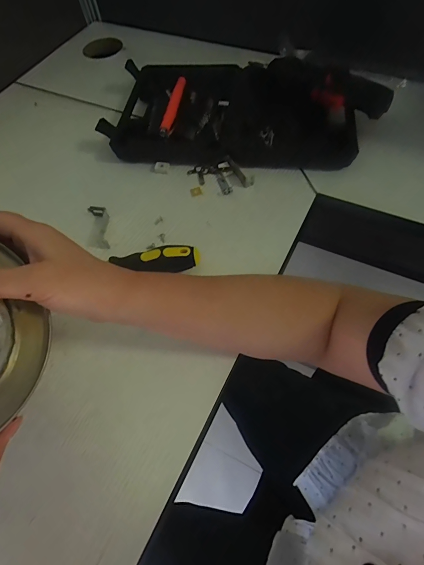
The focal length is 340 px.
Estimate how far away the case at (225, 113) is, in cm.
48.9
